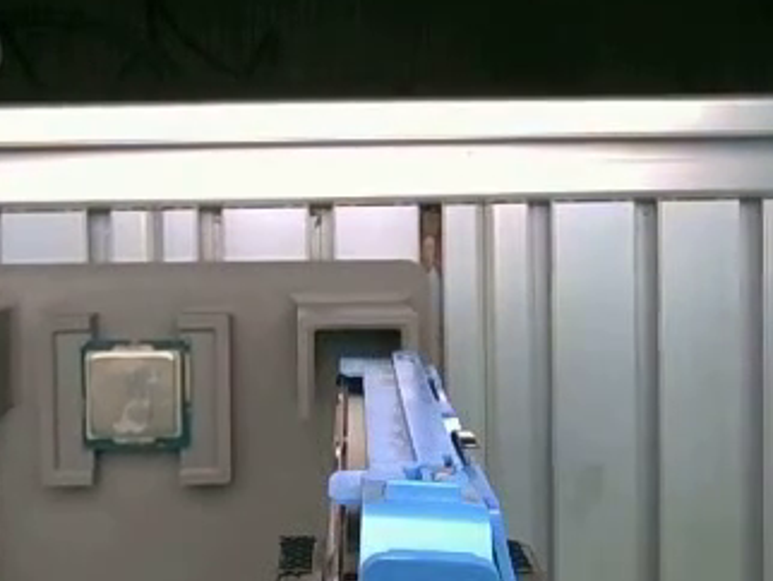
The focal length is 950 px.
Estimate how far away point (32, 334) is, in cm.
32.9
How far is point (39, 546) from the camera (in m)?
0.334
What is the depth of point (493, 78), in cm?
118.4
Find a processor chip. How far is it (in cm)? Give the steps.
Location: (133, 378)
Opposite edges: (85, 394), (188, 394)
Size in pixels = 188 − 85 = 103 px
Actual size ≈ 3.5 cm
Distance from the camera = focal length × actual size ÷ size in pixels = 950 × 3.5 ÷ 103 = 32.3 cm
